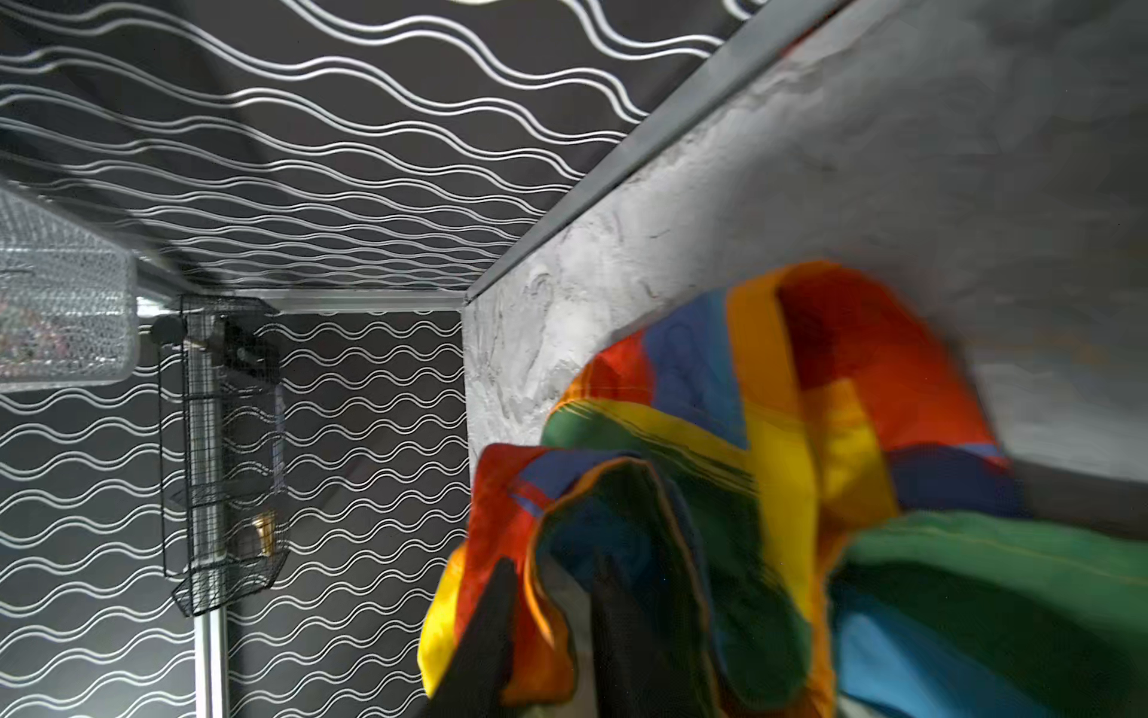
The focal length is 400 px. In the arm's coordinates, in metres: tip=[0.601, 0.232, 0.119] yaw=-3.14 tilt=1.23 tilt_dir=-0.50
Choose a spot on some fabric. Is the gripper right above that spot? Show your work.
Fabric: at (751, 435)
Spot straight below the gripper: (549, 578)
Gap right in the image: about -0.008 m (measured parallel to the ground, though from here the point appears right of the landing spot)
Gap up in the image: about 0.024 m
Image right, in the arm's axes = (cos(yaw), sin(yaw)) = (cos(-3.14), sin(-3.14)) = (-1.000, -0.002)
Image up, in the arm's axes = (-sin(yaw), cos(yaw)) = (0.002, -1.000)
Move = gap right * image right + gap up * image up = -0.008 * (-1.000, -0.002) + 0.024 * (0.002, -1.000) = (0.008, -0.024) m
Goal = tip + move = (0.601, 0.232) + (0.008, -0.024) = (0.609, 0.208) m
Distance to move = sqrt(0.008^2 + (-0.024)^2) = 0.025 m
Lined up (within 0.02 m)? 0.025 >= 0.02, so no
